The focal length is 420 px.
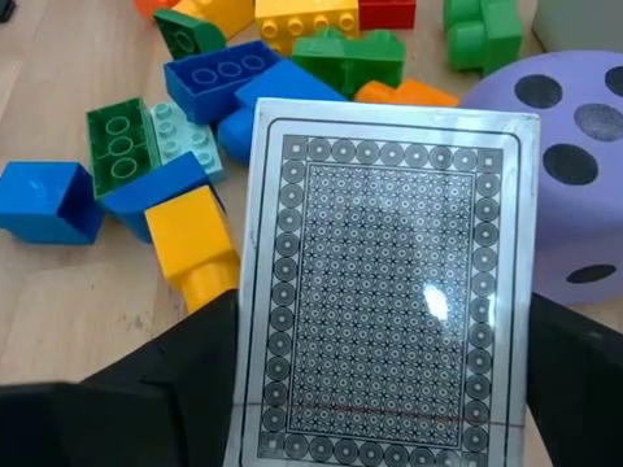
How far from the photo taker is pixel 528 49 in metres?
0.27

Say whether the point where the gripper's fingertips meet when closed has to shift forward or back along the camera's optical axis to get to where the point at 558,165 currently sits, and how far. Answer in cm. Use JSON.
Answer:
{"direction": "forward", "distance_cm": 1.9}

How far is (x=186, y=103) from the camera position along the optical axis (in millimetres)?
234

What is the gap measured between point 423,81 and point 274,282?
0.707 feet

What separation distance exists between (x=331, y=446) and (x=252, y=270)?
0.04 meters

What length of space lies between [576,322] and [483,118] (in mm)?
47

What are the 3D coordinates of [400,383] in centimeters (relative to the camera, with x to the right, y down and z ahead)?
(1.9, 3.2, 8.7)

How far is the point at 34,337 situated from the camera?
0.670ft

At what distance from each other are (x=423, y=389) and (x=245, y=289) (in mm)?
44

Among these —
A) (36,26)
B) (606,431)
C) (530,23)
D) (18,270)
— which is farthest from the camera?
(36,26)

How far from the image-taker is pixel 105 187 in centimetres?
21.7

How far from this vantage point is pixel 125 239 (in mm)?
226

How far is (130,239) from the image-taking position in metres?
0.23

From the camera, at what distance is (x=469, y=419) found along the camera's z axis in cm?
8.5

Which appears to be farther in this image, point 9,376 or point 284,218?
point 9,376

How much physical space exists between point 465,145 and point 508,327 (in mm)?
40

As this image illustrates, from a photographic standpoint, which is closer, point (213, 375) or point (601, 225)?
point (213, 375)

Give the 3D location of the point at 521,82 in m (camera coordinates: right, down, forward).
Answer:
(0.075, -0.054, 0.145)

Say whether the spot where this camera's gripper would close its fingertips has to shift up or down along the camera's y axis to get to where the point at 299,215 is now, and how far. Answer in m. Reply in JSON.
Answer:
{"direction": "up", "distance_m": 0.023}

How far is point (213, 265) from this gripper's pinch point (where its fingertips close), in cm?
9.1

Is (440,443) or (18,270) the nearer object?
(440,443)

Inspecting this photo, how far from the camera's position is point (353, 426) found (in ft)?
0.29

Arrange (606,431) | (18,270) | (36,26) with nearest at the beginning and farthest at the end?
(606,431)
(18,270)
(36,26)

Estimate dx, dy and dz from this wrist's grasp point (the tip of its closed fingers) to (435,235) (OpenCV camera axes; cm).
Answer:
(1.0, -1.9, -1.9)

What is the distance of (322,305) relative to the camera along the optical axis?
0.09 metres

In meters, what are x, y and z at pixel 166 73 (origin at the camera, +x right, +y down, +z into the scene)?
(-0.078, -0.087, 0.231)

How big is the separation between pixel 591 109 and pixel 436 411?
11.4 centimetres
